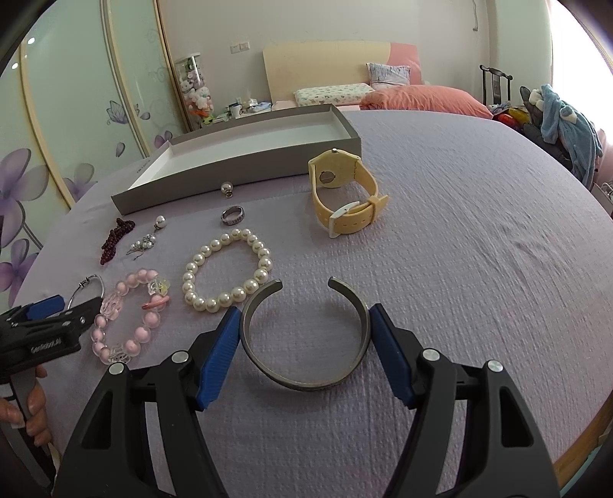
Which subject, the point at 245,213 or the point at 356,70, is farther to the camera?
the point at 356,70

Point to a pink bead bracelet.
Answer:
[130,285]

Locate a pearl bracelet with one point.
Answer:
(192,268)

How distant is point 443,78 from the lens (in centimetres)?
172.6

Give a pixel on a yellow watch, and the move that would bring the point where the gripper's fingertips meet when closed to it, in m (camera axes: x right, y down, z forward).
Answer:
(345, 192), offset (0.035, -0.088, 0.082)

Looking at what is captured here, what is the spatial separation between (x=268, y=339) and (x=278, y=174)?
0.573 feet

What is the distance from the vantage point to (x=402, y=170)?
0.232 m

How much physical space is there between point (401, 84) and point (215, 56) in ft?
5.701

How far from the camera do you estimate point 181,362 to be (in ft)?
0.216

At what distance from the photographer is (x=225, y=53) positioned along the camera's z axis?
1.524 m

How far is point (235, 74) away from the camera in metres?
1.690

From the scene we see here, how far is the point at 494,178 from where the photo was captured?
208mm

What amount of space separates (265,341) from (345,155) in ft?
0.517

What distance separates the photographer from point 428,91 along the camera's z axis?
3.052 ft

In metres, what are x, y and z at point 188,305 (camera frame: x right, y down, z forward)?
(-0.081, 0.039, 0.145)

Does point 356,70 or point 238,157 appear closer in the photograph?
point 238,157

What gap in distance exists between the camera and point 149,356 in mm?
118

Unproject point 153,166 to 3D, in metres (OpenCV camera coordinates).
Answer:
(-0.270, -0.145, 0.335)

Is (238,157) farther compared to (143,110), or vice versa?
(143,110)

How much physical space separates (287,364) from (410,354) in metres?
0.066

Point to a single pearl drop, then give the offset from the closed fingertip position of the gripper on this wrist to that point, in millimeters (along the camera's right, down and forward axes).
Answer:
(227, 189), offset (-84, -99, 106)

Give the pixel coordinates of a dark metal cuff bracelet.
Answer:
(307, 386)
